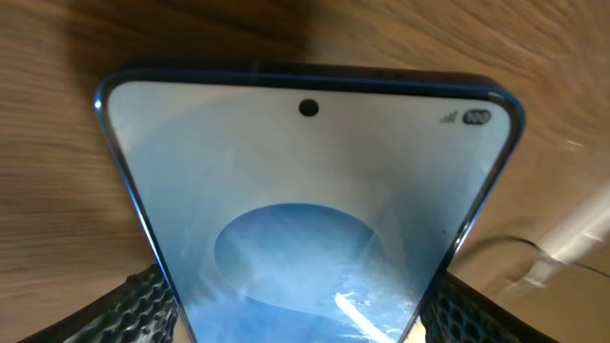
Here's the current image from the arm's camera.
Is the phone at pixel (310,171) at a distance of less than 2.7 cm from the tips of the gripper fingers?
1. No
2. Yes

1

